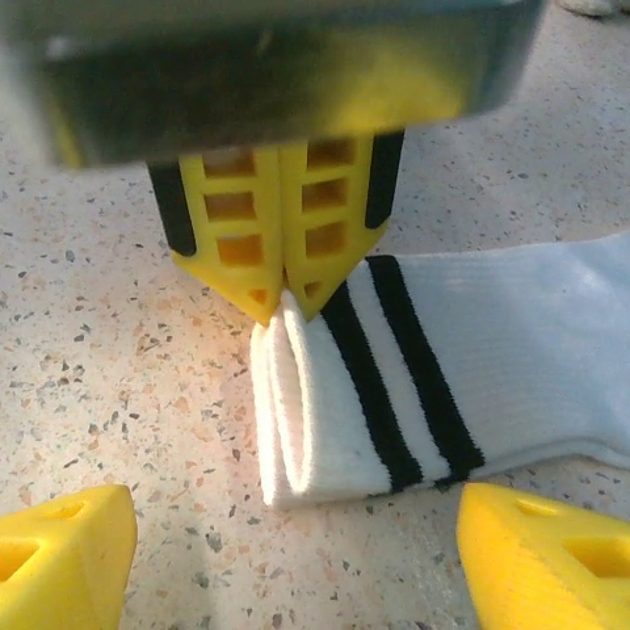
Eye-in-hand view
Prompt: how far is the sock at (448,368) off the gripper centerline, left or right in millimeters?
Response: Best guess: 45 mm right.

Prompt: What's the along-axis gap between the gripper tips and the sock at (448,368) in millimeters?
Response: Close to 59 mm.

